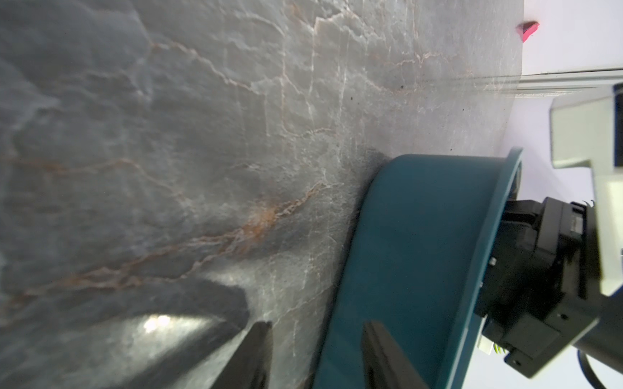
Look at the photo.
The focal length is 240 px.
depth of the spot at (362,89): 12.3 cm
camera-to-spot at (559,161) distance: 13.0 cm
viewer distance to the spot at (163,121): 6.4 cm
the spot at (476,17) / the spot at (163,121) distance: 29.6 cm
